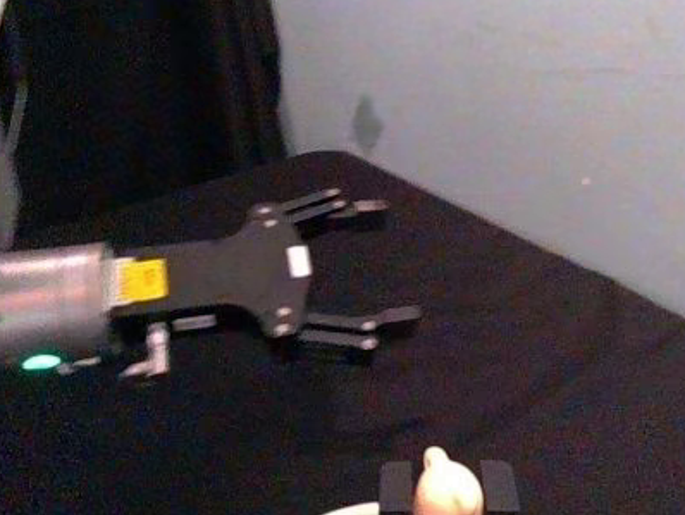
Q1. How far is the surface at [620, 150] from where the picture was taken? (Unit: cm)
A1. 49.0

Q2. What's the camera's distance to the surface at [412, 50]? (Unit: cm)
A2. 67.3

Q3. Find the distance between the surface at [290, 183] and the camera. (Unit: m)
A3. 0.787

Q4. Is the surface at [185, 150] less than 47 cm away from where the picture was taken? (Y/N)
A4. N

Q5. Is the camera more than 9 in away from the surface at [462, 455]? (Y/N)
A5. Y

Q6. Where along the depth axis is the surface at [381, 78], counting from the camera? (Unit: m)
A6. 0.737

